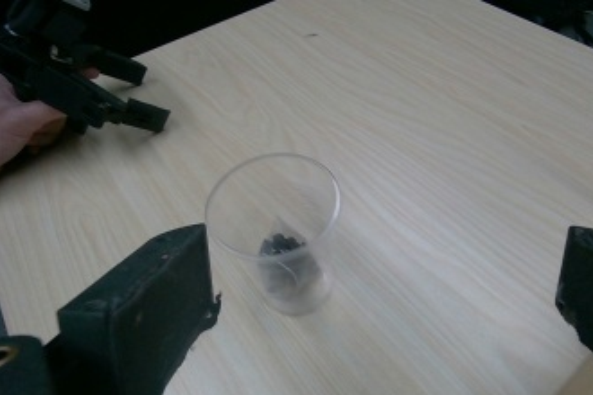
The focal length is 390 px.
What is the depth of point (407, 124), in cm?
37.0
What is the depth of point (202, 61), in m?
0.45
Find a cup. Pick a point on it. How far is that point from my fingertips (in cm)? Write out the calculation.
Where the fingertips would meet: at (378, 237), depth ~ 11.2 cm
Cup: at (274, 205), depth ~ 24.6 cm
Forward = object depth - fingertip depth = 24.6 - 11.2 = 13.4 cm
Right of the fingertips ~ -5.5 cm
Down from the fingertips ~ -1.2 cm
Total distance = sqrt(forward**2 + right**2 + down**2) = sqrt(13.4**2 + (-5.5)**2 + (-1.2)**2) = 14.5 cm
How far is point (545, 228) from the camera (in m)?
0.29
